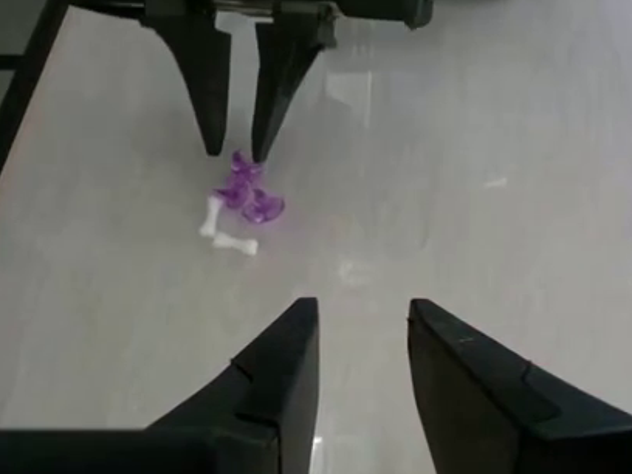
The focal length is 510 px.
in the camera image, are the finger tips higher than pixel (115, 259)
no
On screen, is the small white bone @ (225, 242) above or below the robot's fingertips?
above
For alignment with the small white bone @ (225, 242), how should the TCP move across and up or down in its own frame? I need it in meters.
0.068 to the left, then 0.044 down
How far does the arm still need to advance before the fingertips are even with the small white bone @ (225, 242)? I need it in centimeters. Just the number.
16.8
